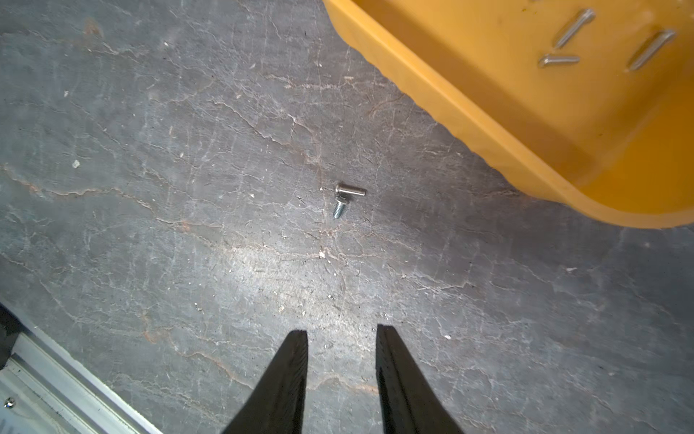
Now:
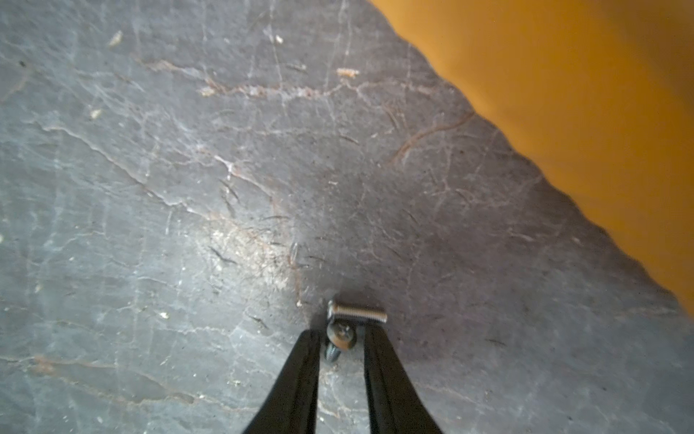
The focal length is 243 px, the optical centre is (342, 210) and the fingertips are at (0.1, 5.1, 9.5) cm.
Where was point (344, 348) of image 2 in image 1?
[343, 212]
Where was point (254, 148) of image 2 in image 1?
[306, 110]
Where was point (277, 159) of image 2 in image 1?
[316, 115]
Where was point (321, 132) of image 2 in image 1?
[336, 103]
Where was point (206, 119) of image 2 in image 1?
[286, 98]
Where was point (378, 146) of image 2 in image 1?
[361, 109]
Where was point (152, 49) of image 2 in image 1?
[267, 70]
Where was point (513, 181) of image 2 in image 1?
[424, 124]
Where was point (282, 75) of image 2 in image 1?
[320, 79]
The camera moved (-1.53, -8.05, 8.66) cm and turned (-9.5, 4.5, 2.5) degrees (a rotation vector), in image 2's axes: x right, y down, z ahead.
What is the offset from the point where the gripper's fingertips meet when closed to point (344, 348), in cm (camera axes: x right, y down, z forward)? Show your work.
Same point in image 1: (343, 212)
Lens distortion: small
Without the rotation = (343, 212) rotated by (9.5, -4.5, -2.5) degrees = (323, 172)
Disparity in y = 172 - 348 = -176 px
Pixels from centre = 172 - 210 = -38 px
Depth = (focal length · move down - pixels from centre · move ahead) / disparity = (243 · (-8.05) - (-38) · 8.66) / (-176) = (-1956.15 - (-329.08)) / (-176) = -1627.07 / (-176) = 9.2 cm
Right of the camera ≈ 0.1 cm
Down from the camera ≈ 4.9 cm
Offset = (right, down, depth) - fingertips = (0.1, 4.9, 9.2) - (0.1, 5.1, 9.5) = (0.0, -0.2, -0.3) cm
Between the fingers? yes
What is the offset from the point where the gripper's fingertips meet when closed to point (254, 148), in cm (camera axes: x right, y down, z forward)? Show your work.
Same point in image 1: (306, 110)
Lens distortion: small, but non-square pixels can throw off triangulation
Depth by eye ≈ 8.5 cm
Right of the camera ≈ -3.1 cm
Down from the camera ≈ -2.0 cm
Offset = (right, down, depth) - fingertips = (-3.1, -2.0, 8.5) - (0.1, 5.1, 9.5) = (-3.2, -7.1, -1.0) cm
Between the fingers? no
